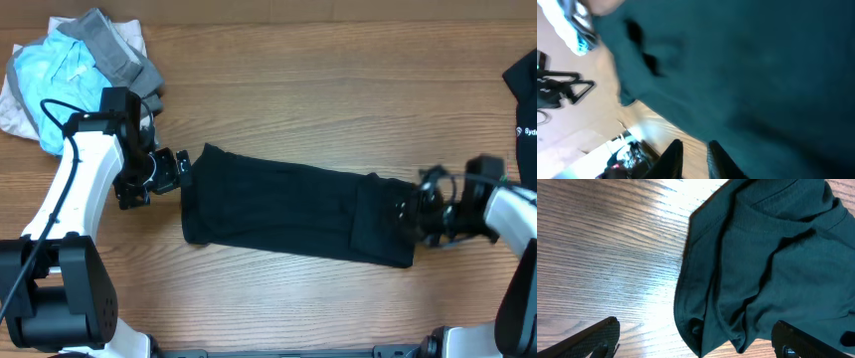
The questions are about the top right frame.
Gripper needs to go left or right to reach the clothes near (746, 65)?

right

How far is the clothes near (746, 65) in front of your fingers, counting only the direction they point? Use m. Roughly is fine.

0.03

